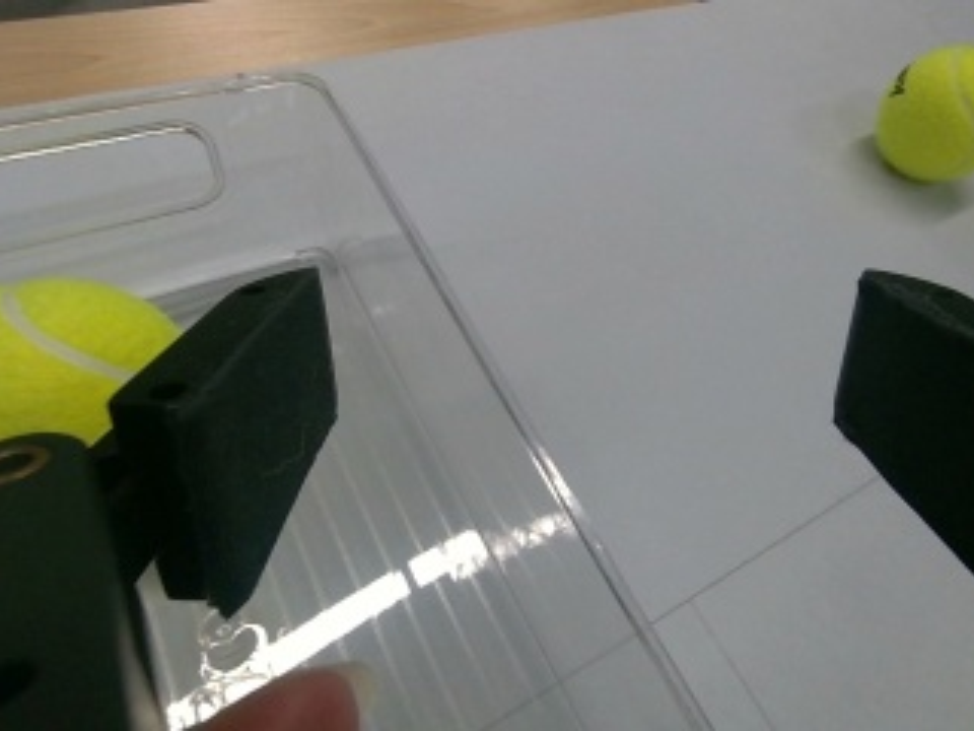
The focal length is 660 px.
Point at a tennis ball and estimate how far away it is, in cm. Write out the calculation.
Position in the image: (951, 114)
Edge pixels: (951, 47), (951, 178)
Span in pixels = 178 - 47 = 131 px
Physical span: about 6.4 cm
Depth = focal length * physical span / span in pixels = 660 * 6.4 / 131 = 32.2 cm
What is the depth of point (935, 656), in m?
0.215
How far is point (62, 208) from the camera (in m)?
0.247
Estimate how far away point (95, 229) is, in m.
0.245
